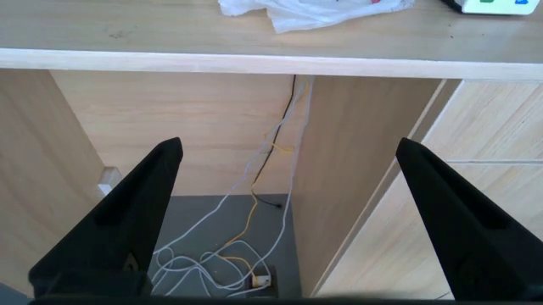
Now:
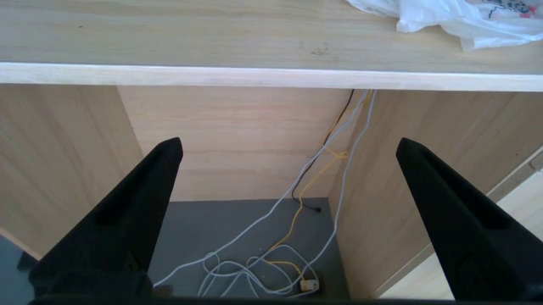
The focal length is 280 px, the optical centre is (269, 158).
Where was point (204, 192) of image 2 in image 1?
hidden
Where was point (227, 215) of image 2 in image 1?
[186, 210]
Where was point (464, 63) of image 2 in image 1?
[273, 45]
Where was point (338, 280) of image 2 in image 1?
[291, 276]
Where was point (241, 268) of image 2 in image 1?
[193, 264]
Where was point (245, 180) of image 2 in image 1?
[202, 175]
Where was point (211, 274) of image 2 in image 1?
[163, 268]
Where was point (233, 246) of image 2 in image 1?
[188, 241]
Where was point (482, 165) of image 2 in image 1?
[374, 156]
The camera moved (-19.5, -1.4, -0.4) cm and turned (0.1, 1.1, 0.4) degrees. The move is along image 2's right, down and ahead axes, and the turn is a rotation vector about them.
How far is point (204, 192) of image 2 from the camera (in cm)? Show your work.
In image 1: hidden, so can't triangulate
Depth by eye ~ 118.2 cm
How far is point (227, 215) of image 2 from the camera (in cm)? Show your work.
In image 1: (186, 210)
Lens distortion: small
Without the rotation = (186, 210) rotated by (-0.1, -1.1, -0.4) degrees = (180, 211)
Disparity in x = 180 - 227 = -47 px
Pixels from centre = 180 - 269 = -89 px
Depth = (focal length * move right - pixels from centre * move ahead) / disparity = (280 * (-19.5) - (-89) * (-0.4)) / (-47) = (-5460 - 35.6) / (-47) = -5495.6 / (-47) = 116.9 cm
